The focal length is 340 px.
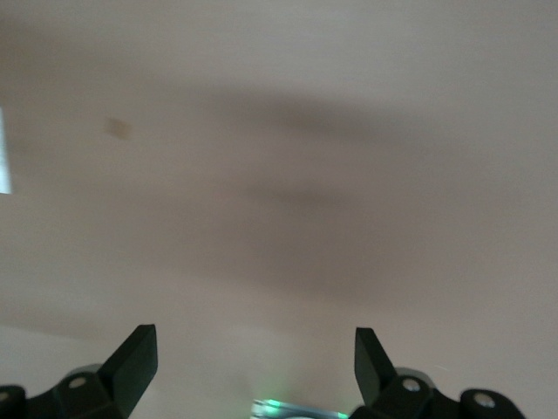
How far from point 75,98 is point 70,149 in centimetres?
7.3

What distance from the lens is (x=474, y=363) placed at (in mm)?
558

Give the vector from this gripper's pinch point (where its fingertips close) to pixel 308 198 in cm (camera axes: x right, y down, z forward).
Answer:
(4.8, -7.7, 30.1)

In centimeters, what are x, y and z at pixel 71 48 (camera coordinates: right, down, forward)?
(-25.9, -20.0, 41.1)

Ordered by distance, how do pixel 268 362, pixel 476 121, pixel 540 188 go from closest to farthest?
pixel 476 121, pixel 540 188, pixel 268 362

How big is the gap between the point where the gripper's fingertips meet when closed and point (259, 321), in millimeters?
417

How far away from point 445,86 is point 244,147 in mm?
254

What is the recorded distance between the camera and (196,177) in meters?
0.47

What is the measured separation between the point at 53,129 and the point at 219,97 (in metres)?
0.24

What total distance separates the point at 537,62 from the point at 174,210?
486 mm

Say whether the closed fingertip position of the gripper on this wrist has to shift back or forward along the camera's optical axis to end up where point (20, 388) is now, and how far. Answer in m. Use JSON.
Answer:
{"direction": "back", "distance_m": 0.044}

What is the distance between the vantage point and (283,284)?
1.727ft

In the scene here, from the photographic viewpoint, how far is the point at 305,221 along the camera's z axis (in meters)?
0.48

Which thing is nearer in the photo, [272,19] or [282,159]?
[272,19]

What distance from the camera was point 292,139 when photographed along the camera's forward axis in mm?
434

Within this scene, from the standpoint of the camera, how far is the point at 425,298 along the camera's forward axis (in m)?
0.52

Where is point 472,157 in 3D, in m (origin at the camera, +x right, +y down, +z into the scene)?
(0.241, -0.067, 0.424)

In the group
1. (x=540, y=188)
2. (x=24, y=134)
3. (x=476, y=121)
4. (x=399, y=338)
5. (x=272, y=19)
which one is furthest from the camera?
(x=399, y=338)

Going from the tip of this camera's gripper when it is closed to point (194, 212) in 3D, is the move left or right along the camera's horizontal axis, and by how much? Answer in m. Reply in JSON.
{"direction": "left", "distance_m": 0.114}

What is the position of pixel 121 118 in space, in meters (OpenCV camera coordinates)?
(-0.210, -0.122, 0.442)

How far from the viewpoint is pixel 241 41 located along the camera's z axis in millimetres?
392

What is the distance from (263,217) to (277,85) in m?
0.18

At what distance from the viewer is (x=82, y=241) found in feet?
1.73

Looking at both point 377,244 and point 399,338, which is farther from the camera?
point 399,338

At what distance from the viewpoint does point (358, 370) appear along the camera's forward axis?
0.14m

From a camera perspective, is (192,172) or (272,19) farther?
(192,172)

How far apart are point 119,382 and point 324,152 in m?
0.37
